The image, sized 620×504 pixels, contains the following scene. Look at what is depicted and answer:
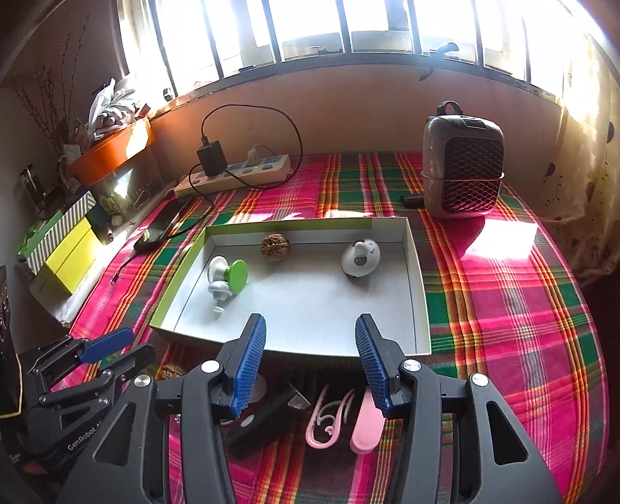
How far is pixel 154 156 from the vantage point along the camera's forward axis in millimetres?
503

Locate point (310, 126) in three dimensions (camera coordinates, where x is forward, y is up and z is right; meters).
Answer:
(0.444, 0.278, 0.005)

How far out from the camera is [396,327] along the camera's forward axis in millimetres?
187

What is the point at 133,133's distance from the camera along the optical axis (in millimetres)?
387

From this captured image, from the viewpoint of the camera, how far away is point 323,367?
16.5cm

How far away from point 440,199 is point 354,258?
5.23 inches

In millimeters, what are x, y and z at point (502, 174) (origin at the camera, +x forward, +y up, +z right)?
(215, 109, 249)

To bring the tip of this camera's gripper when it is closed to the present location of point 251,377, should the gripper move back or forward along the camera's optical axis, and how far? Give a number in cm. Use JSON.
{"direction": "back", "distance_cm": 4.3}

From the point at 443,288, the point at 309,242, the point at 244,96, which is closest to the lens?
the point at 443,288

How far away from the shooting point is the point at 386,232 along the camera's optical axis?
24.5 cm

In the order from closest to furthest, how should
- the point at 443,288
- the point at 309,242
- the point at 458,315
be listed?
the point at 458,315 → the point at 443,288 → the point at 309,242

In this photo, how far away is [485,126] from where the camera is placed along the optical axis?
0.183m

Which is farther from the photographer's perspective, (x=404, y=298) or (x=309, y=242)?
(x=309, y=242)

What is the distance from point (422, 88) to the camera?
33.1 cm

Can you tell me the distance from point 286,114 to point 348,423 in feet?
1.698

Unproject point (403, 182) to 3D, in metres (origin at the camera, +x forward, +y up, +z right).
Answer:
(0.353, 0.125, 0.154)

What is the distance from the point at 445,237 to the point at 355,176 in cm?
19.6

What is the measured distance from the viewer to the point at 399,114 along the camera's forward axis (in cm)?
38.5

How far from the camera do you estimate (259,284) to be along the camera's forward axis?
0.245 metres

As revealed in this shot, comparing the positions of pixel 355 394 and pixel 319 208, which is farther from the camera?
pixel 319 208

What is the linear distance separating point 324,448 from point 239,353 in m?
0.112

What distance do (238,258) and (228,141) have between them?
36.4 cm

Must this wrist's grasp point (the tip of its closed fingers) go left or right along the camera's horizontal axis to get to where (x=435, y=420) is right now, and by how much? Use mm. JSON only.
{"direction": "right", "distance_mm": 35}

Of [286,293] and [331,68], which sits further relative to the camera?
[331,68]

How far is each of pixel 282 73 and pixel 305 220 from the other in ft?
1.162

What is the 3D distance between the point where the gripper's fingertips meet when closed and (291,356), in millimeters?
43

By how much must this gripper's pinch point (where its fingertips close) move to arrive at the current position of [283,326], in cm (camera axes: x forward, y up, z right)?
(7.8, -2.3, -2.4)
